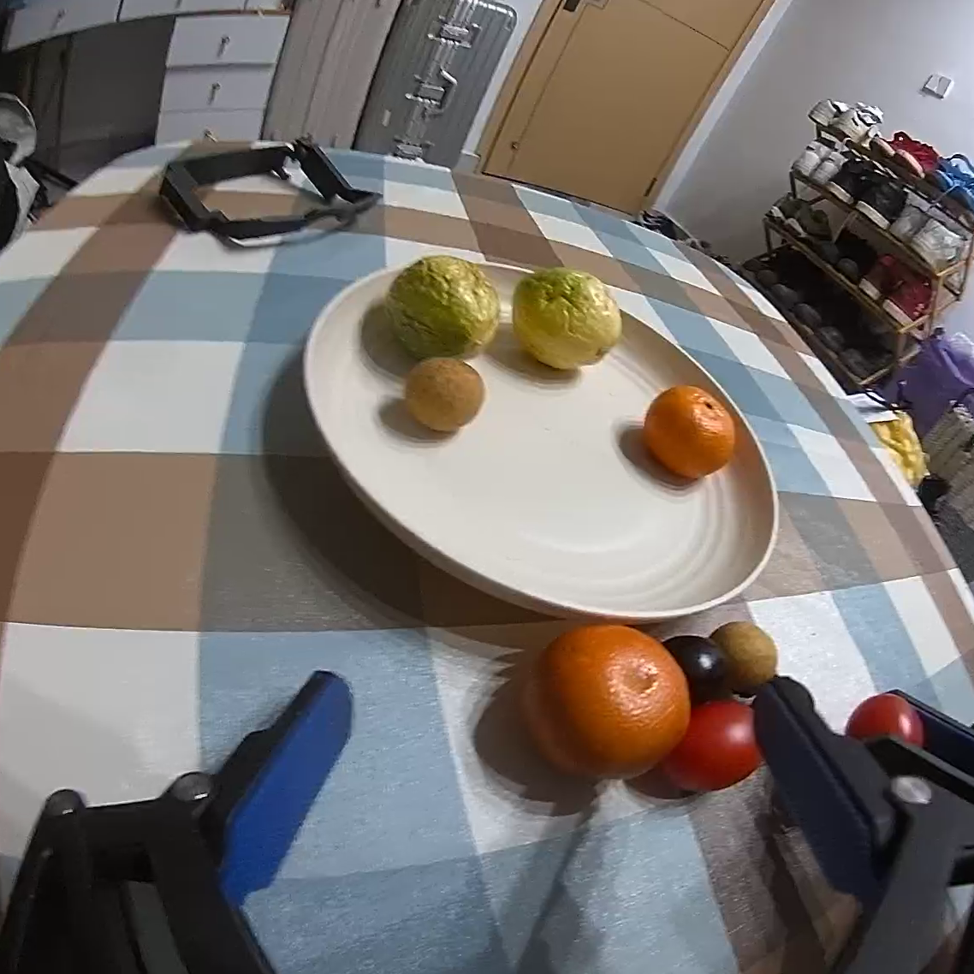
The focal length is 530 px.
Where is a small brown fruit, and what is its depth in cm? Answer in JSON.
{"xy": [444, 393], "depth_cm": 17.2}
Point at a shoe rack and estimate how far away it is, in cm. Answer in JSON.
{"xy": [948, 281], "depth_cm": 112.0}
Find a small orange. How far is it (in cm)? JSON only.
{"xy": [606, 697], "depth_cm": 11.5}
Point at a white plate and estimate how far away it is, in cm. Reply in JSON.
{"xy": [544, 501], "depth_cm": 19.0}
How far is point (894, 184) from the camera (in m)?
1.055
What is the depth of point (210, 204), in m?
0.241
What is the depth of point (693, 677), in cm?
14.5
